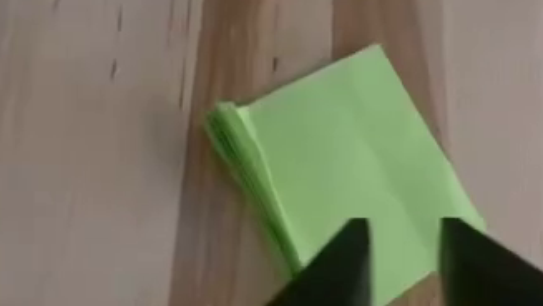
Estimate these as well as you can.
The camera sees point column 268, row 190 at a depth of 16.3 cm.
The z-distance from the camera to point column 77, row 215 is 15.6 cm.
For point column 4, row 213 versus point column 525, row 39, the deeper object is point column 525, row 39.
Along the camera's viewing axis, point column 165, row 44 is 17.4 cm out.
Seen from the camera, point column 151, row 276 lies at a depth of 15.4 cm.
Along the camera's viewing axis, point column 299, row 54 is 18.1 cm out.
